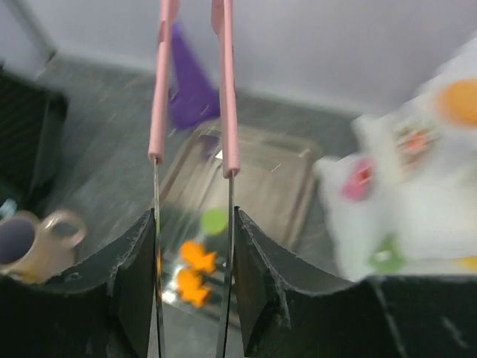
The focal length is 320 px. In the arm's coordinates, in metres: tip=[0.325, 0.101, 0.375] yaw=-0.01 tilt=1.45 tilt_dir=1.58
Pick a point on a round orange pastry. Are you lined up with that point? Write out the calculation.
Round orange pastry: pixel (473, 101)
Spot straight below the gripper: (245, 328)
Gap right in the image ≈ 0.223 m
Gap up in the image ≈ 0.139 m
Image right, in the arm's axes = (cos(yaw), sin(yaw)) = (cos(-0.01), sin(-0.01)) = (1.000, -0.010)
Image up, in the arm's axes = (-sin(yaw), cos(yaw)) = (0.010, 1.000)
Move = gap right · image right + gap up · image up = 0.223 · (1.000, -0.010) + 0.139 · (0.010, 1.000) = (0.224, 0.137) m
Goal = tip + move = (0.325, 0.101) + (0.224, 0.137) = (0.549, 0.238) m
Distance to move = √(0.224² + 0.137²) = 0.263 m
Lined up (within 0.02 m)? 0.263 ≥ 0.02, so no
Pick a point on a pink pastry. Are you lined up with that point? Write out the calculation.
Pink pastry: pixel (355, 190)
Spot straight below the gripper: (245, 328)
Gap right in the image ≈ 0.185 m
Gap up in the image ≈ 0.187 m
Image right, in the arm's axes = (cos(yaw), sin(yaw)) = (cos(-0.01), sin(-0.01)) = (1.000, -0.010)
Image up, in the arm's axes = (-sin(yaw), cos(yaw)) = (0.010, 1.000)
Move = gap right · image right + gap up · image up = 0.185 · (1.000, -0.010) + 0.187 · (0.010, 1.000) = (0.187, 0.185) m
Goal = tip + move = (0.325, 0.101) + (0.187, 0.185) = (0.512, 0.286) m
Distance to move = √(0.187² + 0.185²) = 0.263 m
Lined up (within 0.02 m)? 0.263 ≥ 0.02, so no
